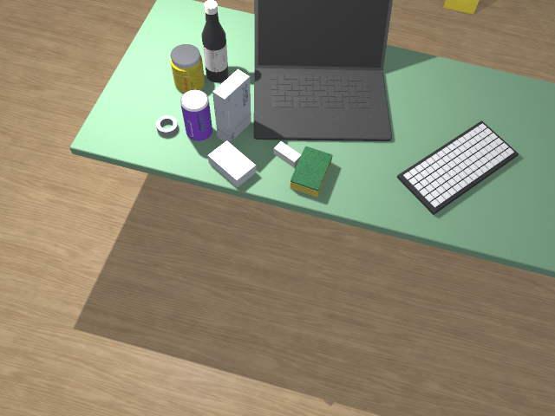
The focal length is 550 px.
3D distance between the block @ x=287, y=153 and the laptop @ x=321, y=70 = 0.30 m
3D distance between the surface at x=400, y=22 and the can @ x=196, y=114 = 1.61 m
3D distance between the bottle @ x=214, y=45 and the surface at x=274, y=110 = 0.22 m
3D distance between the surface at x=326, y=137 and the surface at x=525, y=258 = 0.55 m
